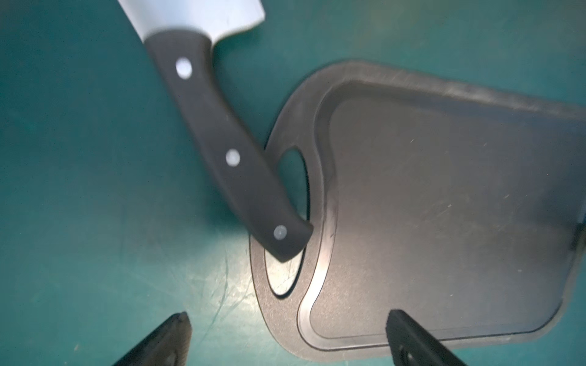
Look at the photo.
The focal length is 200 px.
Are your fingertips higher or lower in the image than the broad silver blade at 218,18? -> In the image, the fingertips appear lower than the broad silver blade at 218,18.
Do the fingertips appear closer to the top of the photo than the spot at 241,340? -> Yes.
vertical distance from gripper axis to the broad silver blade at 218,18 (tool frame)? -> Seen from the wrist camera, the broad silver blade sits off the gripper axis vertically, at 4.6 inches up.
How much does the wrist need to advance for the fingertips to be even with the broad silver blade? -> The fingertips would draw level with the broad silver blade after a forward move of 2.9 inches.
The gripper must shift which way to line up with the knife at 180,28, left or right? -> Aligning the TCP with the knife at 180,28 requires a shift to the left.
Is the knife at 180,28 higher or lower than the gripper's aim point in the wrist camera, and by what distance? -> The gripper's vertical error to the knife at 180,28, expressed in its own frame, is 4.4 inches up.
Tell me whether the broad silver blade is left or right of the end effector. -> In this image, the broad silver blade sits on the gripper's left.
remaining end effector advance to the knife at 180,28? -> The knife at 180,28 lies ahead of the gripper tips, along the gripper axis, by 2.5 inches.
